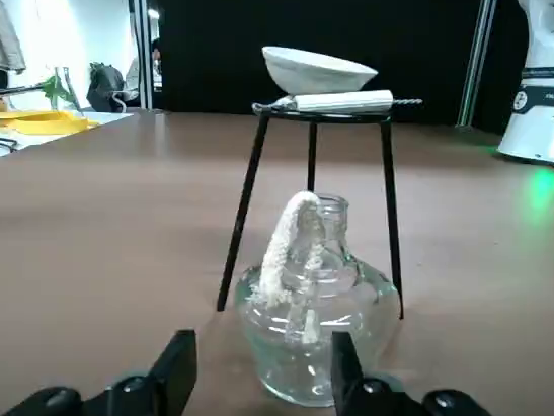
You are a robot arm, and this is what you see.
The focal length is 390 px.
<question>Depth of the point at (382, 102) from the viewer in millimetres? Digits only.</question>
<answer>213</answer>
<question>I need the depth offset of the crucible at (319, 70) relative to the white wick at (282, 245), please. (Unit: millimetres) Digits only.</question>
<answer>34</answer>
<question>Could you estimate how far the point at (503, 350) is from the camera in millimetres? Digits only.</question>
<answer>224</answer>
<question>Estimate the distance between the camera and the point at (176, 121). (Unit: millimetres) Digits only.</question>
<answer>1205</answer>
<question>The point at (164, 7) or the clay triangle at (344, 101): which one is nearer the camera?</question>
<answer>clay triangle at (344, 101)</answer>
<question>camera to the point at (453, 365) longer than camera to the point at (482, 157)?</question>
<answer>Nope.</answer>
